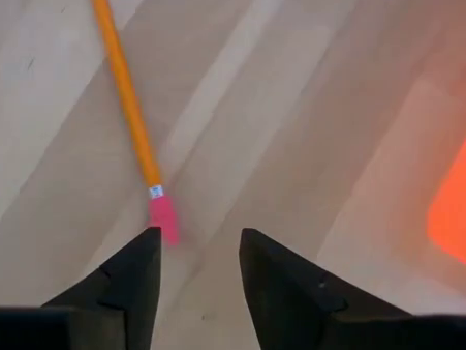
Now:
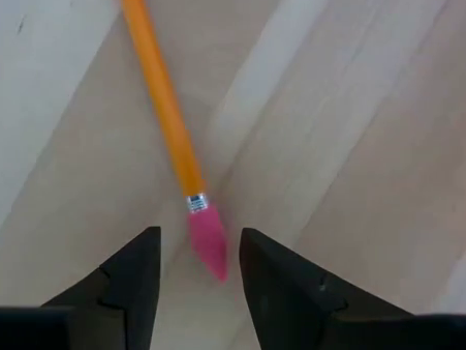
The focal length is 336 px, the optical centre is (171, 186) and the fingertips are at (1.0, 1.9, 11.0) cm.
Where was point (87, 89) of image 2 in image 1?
[79, 110]
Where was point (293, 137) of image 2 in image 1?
[225, 145]
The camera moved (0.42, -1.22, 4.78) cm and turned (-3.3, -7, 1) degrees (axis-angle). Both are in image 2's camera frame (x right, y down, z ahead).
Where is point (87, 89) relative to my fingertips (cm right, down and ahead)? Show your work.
Same point in image 1: (79, 110)
Lens distortion: small
Corrected for the turn = (79, 110) rotated by (3.3, 7, -1) degrees = (119, 93)
Disparity in x = 119 − 87 = 32 px
Pixels from centre = 119 − 171 = -52 px
Depth = (focal length × move right − pixels from centre × move ahead) ÷ disparity = (336 × 0.42 − (-52) × 4.78) ÷ 32 = (141.12 − (-248.56)) ÷ 32 = 389.68 ÷ 32 = 12.2 cm
Right of the camera = (x − centre x) × depth ÷ focal length = (87 − 171) × 12.2 ÷ 336 = -3.0 cm
Down from the camera = (y − centre y) × depth ÷ focal length = (89 − 186) × 12.2 ÷ 336 = -3.5 cm
Offset = (right, down, depth) − fingertips = (-3.0, -3.5, 12.2) − (1.0, 1.9, 11.0) = (-4.0, -5.4, 1.2) cm
Would closing now pinch that exact spot? no
